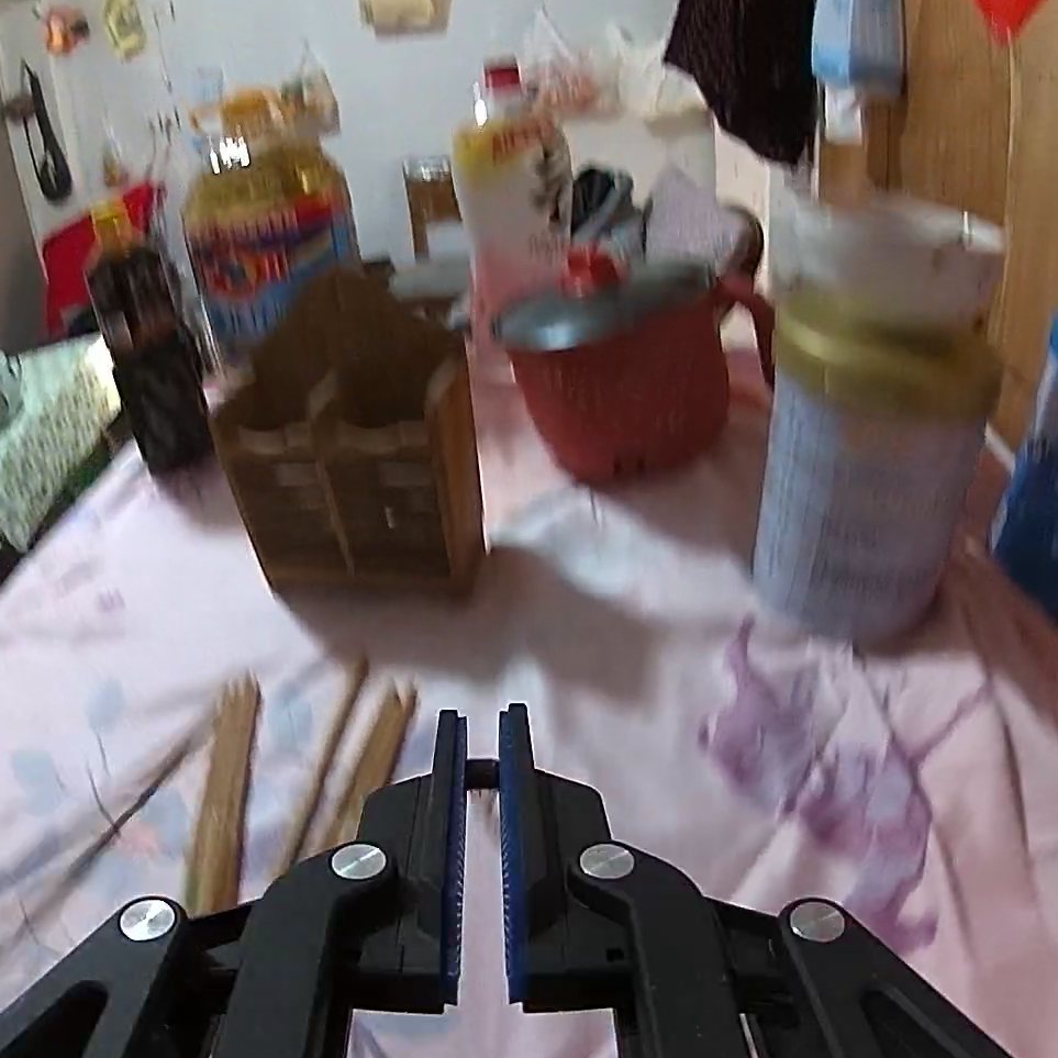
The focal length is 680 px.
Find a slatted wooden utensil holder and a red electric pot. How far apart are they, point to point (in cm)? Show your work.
Slatted wooden utensil holder: at (346, 437), depth: about 35.9 cm
Red electric pot: at (621, 368), depth: about 41.5 cm
Difference across the image: about 17.2 cm
Depth difference = 41.5 - 35.9 = 5.6 cm
Straight-line distance = sqrt(difference across the image^2 + depth difference^2) = sqrt(17.2^2 + 5.6^2) = 18.1 cm
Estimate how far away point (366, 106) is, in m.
2.097
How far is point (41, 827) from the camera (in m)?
0.298
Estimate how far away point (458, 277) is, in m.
2.271
